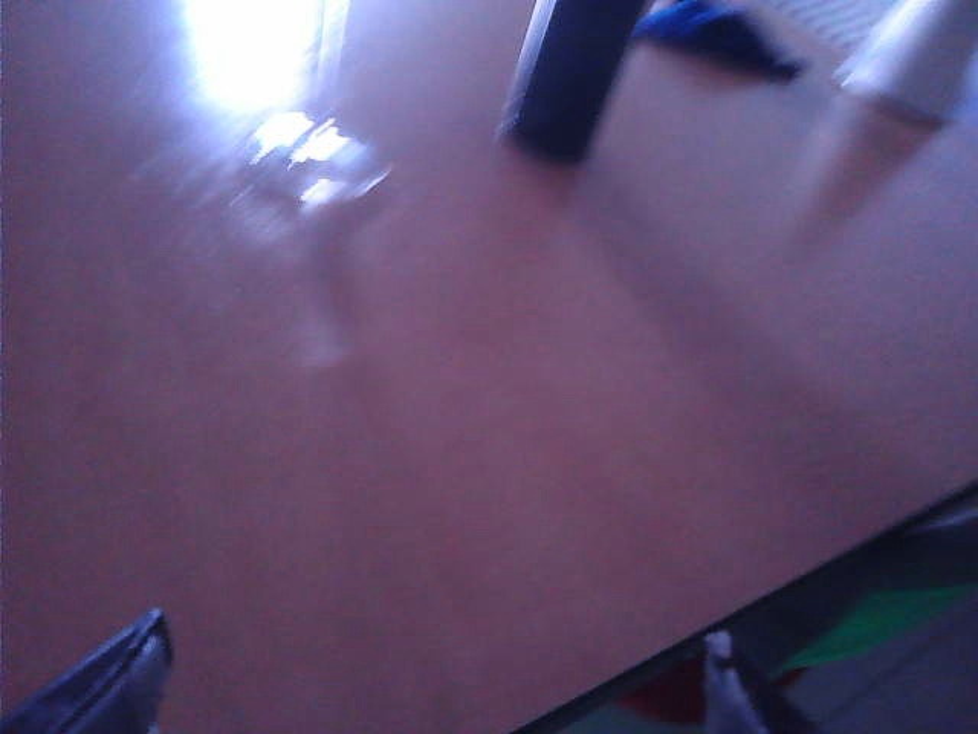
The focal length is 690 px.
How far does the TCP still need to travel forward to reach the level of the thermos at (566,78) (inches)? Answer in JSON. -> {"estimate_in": 17}
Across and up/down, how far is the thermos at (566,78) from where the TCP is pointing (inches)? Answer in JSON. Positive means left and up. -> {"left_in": -2, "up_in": 1}
